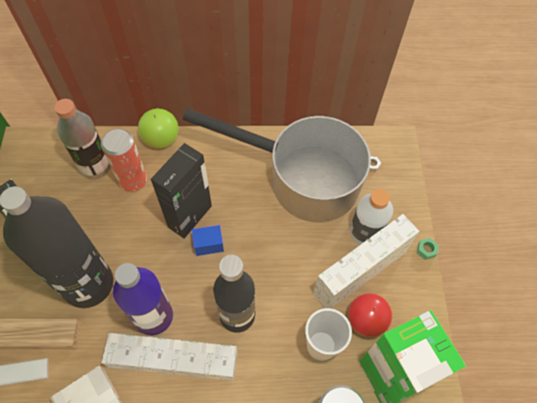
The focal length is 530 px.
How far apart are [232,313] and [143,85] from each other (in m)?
0.77

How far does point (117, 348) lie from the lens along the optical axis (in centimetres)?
81.4

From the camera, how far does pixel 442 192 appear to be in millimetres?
1692

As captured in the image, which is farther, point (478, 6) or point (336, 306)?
point (478, 6)

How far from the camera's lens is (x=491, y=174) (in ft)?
5.67

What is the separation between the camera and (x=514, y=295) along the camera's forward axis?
5.046 ft

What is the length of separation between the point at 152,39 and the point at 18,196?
665 millimetres

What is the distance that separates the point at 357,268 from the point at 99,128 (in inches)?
22.93

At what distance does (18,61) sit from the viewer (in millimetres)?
1911

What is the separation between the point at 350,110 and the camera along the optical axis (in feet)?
4.70

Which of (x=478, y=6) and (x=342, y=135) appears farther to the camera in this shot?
(x=478, y=6)

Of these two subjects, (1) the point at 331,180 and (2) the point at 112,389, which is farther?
(1) the point at 331,180

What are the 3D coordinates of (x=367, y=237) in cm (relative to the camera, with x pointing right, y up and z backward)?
(16.9, -6.1, -91.0)

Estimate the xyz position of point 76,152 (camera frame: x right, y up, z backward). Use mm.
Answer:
(-331, 85, -914)

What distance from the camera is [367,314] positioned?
823 millimetres

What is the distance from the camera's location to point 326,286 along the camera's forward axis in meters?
0.81

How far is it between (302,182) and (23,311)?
53.3 centimetres
